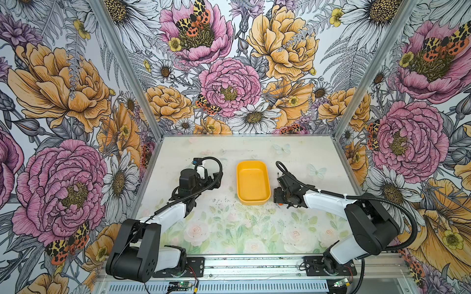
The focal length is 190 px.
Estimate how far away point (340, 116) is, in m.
1.178
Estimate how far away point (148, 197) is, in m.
0.966
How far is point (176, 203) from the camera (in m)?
0.607
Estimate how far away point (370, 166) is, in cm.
97.2
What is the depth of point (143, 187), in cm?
104.5
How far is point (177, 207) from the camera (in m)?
0.601
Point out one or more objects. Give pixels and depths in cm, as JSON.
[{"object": "aluminium front rail", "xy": [242, 267], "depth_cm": 76.9}, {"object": "yellow plastic bin", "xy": [253, 186], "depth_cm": 99.6}]
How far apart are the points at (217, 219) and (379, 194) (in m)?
0.796
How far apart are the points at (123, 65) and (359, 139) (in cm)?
128.7
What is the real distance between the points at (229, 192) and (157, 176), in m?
0.422
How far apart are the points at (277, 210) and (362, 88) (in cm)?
78.1
